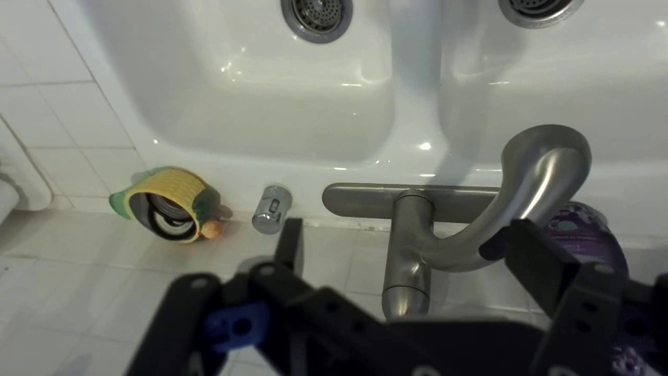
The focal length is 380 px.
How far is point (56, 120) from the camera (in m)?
0.592
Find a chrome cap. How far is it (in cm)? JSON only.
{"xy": [272, 208], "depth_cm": 52.3}
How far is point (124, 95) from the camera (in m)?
0.529
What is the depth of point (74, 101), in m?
0.558
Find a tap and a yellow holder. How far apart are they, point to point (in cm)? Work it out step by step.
Tap: at (409, 239), depth: about 42.0 cm
Yellow holder: at (173, 194), depth: about 53.0 cm
Difference in the image plane: about 31.0 cm
Depth difference = 53.0 - 42.0 = 11.0 cm
Distance = sqrt(difference in the image plane^2 + depth difference^2) = sqrt(31.0^2 + 11.0^2) = 32.9 cm
